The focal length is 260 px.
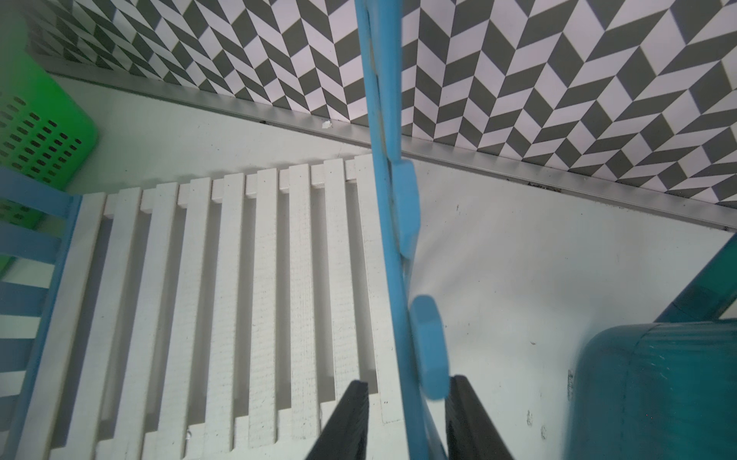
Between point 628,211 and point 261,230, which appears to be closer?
point 261,230

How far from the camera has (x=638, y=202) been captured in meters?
0.268

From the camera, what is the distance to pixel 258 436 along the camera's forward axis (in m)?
0.187

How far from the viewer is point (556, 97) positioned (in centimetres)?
21.5

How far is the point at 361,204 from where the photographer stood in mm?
253

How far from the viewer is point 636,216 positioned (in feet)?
0.872

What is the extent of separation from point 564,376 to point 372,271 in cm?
17.8

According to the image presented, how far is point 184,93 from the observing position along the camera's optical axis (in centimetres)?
31.3

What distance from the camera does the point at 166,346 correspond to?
211 mm

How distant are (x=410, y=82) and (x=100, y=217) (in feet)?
1.051

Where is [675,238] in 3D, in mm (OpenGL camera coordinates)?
(297, -1, -257)

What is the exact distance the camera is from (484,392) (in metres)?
0.209

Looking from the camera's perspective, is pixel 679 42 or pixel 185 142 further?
pixel 185 142

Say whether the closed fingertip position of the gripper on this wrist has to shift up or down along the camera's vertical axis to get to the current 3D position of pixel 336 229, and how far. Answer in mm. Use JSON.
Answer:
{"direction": "up", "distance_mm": 57}

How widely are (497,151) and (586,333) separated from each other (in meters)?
0.182

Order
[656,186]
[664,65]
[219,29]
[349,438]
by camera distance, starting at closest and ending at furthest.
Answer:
[349,438] < [664,65] < [219,29] < [656,186]

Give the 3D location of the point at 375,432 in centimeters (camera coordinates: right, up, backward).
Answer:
(-0.3, -13.7, -19.3)

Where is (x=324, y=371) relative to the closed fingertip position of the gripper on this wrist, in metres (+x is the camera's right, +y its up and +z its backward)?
(-0.044, -0.050, -0.111)

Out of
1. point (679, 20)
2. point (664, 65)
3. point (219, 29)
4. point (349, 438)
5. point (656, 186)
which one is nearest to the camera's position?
point (349, 438)

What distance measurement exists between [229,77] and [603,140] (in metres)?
0.387

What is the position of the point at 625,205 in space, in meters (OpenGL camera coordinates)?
(0.259, 0.031, -0.271)

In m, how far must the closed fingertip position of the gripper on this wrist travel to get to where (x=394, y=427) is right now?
0.129

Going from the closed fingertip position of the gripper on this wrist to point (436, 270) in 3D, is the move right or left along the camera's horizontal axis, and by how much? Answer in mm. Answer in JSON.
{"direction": "right", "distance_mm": 53}

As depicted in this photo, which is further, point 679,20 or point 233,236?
point 233,236

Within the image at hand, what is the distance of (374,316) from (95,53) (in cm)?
44.1

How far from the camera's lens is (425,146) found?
0.953ft

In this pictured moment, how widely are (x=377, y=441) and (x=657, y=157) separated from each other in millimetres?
337
